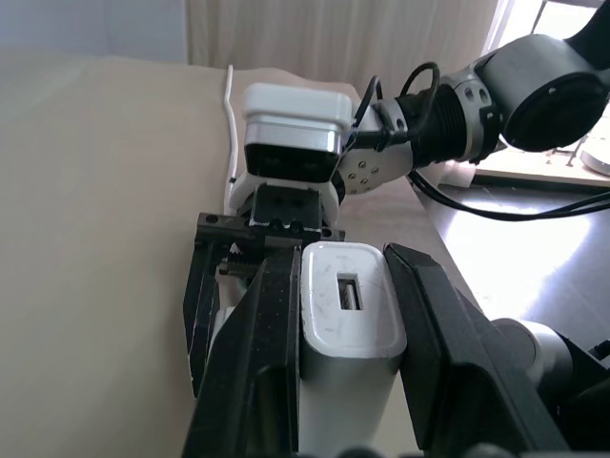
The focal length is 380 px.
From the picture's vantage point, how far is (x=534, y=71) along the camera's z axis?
239 mm

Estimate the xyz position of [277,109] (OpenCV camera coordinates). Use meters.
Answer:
(-0.011, -0.050, 0.158)

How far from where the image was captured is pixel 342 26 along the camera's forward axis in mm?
1284

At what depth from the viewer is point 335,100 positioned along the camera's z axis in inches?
6.30

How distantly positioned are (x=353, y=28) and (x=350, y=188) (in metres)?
1.217

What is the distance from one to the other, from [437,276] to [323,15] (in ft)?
4.527

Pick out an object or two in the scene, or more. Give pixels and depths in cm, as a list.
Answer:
- white charger (348,314): 8.1 cm

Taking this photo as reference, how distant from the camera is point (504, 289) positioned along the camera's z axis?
128.6 cm

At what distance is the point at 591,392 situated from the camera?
0.978ft

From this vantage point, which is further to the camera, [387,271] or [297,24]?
[297,24]

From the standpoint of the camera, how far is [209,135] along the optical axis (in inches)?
16.76

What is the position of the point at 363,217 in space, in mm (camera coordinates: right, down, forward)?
(52, -9, 331)

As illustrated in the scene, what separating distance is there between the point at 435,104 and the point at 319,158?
142mm

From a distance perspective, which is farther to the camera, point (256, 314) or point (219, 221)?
point (219, 221)

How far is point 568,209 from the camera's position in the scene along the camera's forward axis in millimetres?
307

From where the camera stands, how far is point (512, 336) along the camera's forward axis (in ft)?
1.190

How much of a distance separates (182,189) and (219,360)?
0.289m

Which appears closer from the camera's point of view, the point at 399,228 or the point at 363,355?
the point at 363,355
